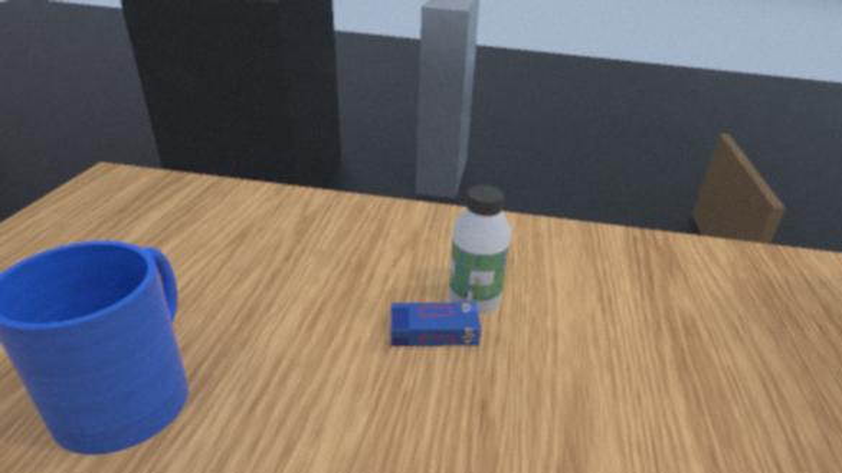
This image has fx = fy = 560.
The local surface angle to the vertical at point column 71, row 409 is 1 degree.
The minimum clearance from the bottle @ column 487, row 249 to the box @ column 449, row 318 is 0.6 cm.
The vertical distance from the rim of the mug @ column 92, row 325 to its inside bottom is 10.3 cm.
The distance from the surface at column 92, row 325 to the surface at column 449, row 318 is 24.9 cm.
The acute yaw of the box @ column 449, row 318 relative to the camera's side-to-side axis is 2 degrees.
